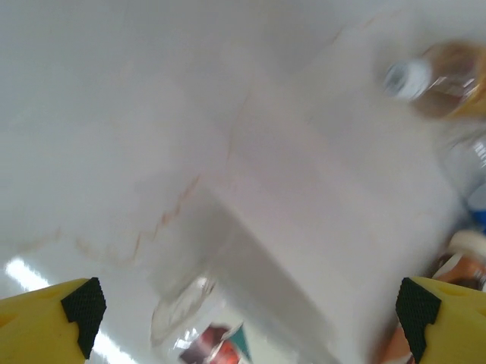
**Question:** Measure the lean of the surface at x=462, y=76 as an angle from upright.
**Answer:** Approximately 25 deg

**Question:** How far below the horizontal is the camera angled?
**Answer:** Approximately 74 deg

